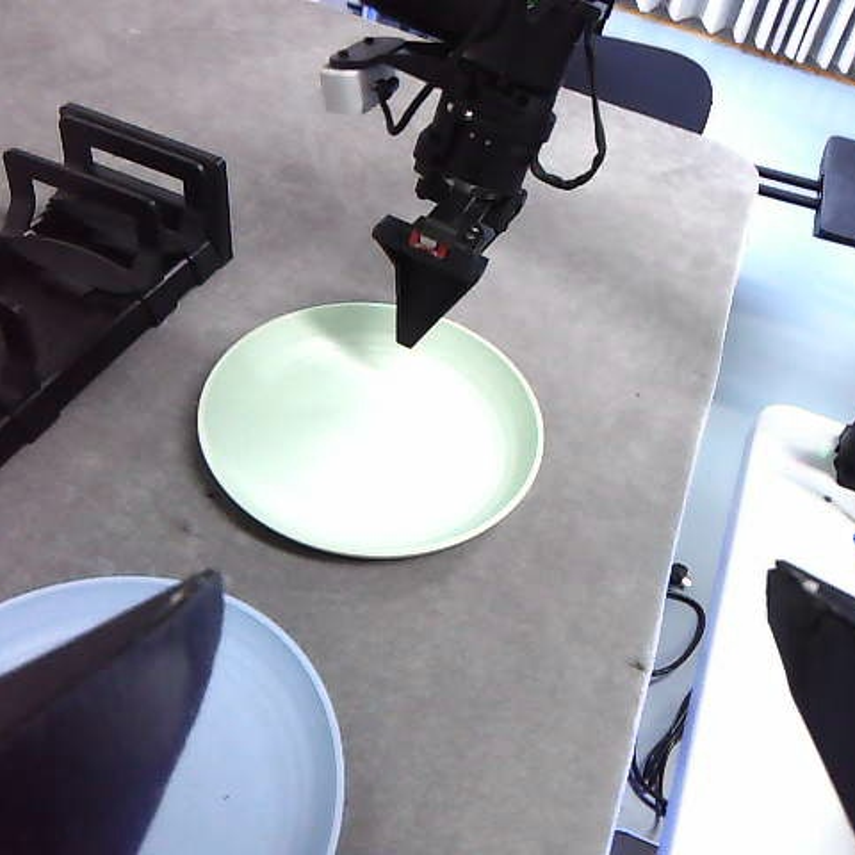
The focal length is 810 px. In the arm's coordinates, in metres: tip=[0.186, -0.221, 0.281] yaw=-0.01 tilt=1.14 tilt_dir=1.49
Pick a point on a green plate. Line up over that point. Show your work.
Green plate: at (366, 428)
Where the gripper would land: below the image
Gap right in the image ≈ -0.046 m
Gap up in the image ≈ 0.284 m
Image right, in the arm's axes = (cos(yaw), sin(yaw)) = (cos(-0.01), sin(-0.01)) = (1.000, -0.010)
Image up, in the arm's axes = (-sin(yaw), cos(yaw)) = (0.010, 1.000)
Move = gap right × image right + gap up × image up = -0.046 × (1.000, -0.010) + 0.284 × (0.010, 1.000) = (-0.043, 0.284) m
Target = tip + move = (0.186, -0.221) + (-0.043, 0.284) = (0.143, 0.063) m
Length of the move = √((-0.043)² + 0.284²) = 0.287 m
Lined up before the move (within 0.02 m)? 0.287 ≥ 0.02, so no
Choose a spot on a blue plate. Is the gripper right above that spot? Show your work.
Blue plate: at (252, 749)
Where the gripper would land: below the image
Gap right in the image ≈ -0.075 m
Gap up in the image ≈ 0.085 m
Image right, in the arm's axes = (cos(yaw), sin(yaw)) = (cos(-0.01), sin(-0.01)) = (1.000, -0.010)
Image up, in the arm's axes = (-sin(yaw), cos(yaw)) = (0.010, 1.000)
Move = gap right × image right + gap up × image up = -0.075 × (1.000, -0.010) + 0.085 × (0.010, 1.000) = (-0.074, 0.086) m
Target = tip + move = (0.186, -0.221) + (-0.074, 0.086) = (0.112, -0.135) m
Length of the move = √((-0.074)² + 0.086²) = 0.113 m
Lined up (within 0.02 m)? 0.113 ≥ 0.02, so no
